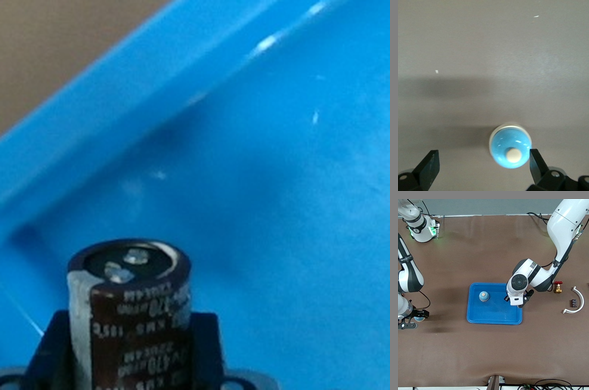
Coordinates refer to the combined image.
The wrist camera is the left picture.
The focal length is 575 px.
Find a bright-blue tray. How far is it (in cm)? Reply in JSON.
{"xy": [180, 31], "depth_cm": 12.4}
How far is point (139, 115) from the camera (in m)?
0.139
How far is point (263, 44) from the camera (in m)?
0.149
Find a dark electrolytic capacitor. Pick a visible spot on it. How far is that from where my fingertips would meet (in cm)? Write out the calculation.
Where the fingertips would meet: at (134, 364), depth ≈ 16.4 cm
Dark electrolytic capacitor: at (129, 355), depth ≈ 12.7 cm
Forward = object depth - fingertip depth = 12.7 - 16.4 = -3.7 cm
Right of the fingertips ≈ 0.1 cm
Down from the fingertips ≈ -1.6 cm
Straight-line distance = √(forward² + right² + down²) = √((-3.7)² + 0.1² + (-1.6)²) = 4.0 cm
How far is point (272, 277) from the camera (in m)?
0.171
